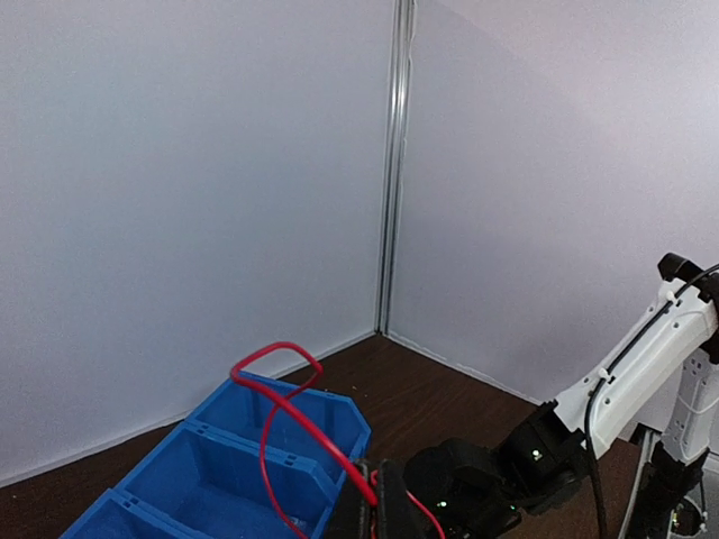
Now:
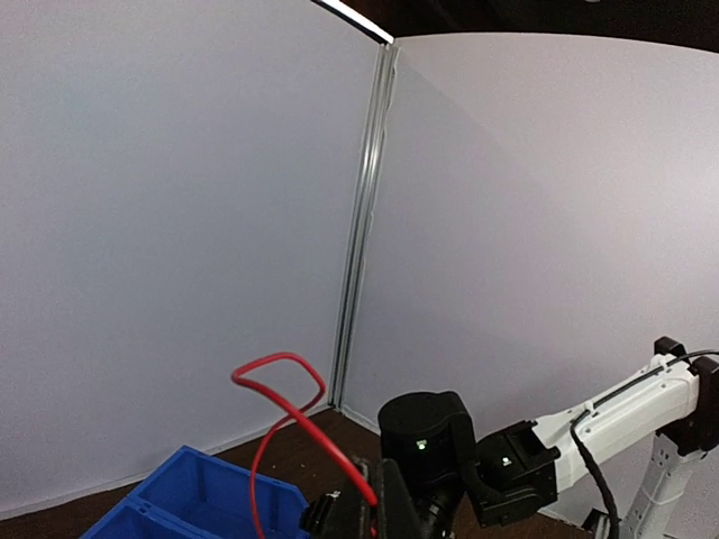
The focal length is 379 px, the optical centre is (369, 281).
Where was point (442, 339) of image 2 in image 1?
[483, 254]
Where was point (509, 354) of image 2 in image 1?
[549, 264]
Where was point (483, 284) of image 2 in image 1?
[519, 197]
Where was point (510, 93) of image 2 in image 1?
[529, 13]
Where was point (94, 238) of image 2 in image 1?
[139, 176]
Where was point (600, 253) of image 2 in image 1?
[630, 160]
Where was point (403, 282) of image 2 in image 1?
[441, 201]
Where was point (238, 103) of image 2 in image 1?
[266, 40]
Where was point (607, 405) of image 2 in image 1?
moved
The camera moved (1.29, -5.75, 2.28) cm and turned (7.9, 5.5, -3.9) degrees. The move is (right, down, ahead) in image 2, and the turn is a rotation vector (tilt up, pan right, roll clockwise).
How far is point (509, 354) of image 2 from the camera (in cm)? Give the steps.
Match in image 1: (549, 264)
Lens distortion: too large to triangulate
Depth by eye: about 71.6 cm
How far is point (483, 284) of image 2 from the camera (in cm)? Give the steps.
Match in image 1: (519, 197)
Lens distortion: too large to triangulate
Depth by eye: about 74.3 cm
